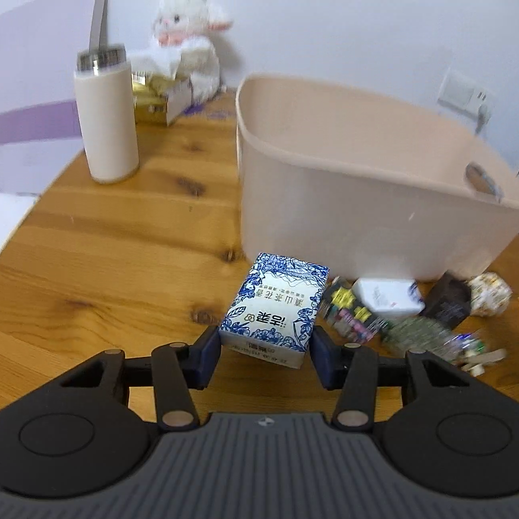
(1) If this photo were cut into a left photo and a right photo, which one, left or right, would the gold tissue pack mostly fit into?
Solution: Left.
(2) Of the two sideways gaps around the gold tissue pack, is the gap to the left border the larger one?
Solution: No.
